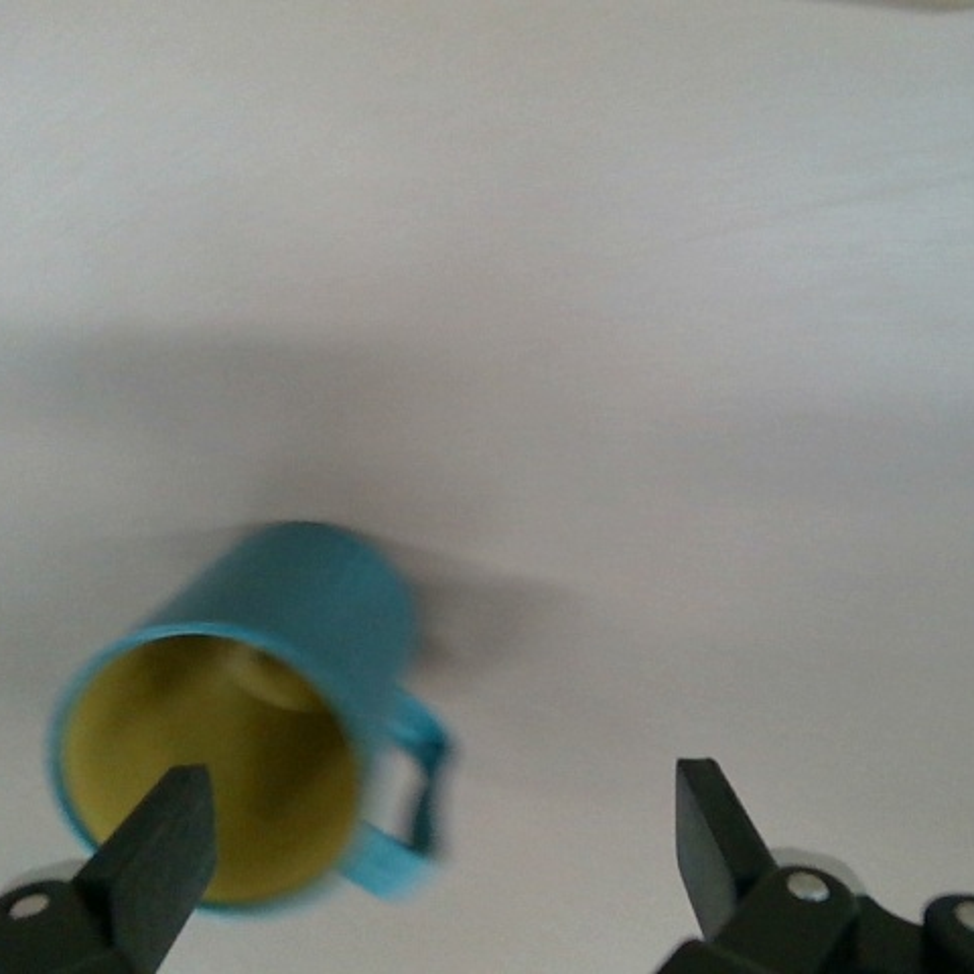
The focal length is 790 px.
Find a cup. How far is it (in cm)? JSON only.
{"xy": [260, 678], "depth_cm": 28.5}
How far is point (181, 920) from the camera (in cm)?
13.4
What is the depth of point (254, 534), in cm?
28.4
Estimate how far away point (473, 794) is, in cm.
31.0
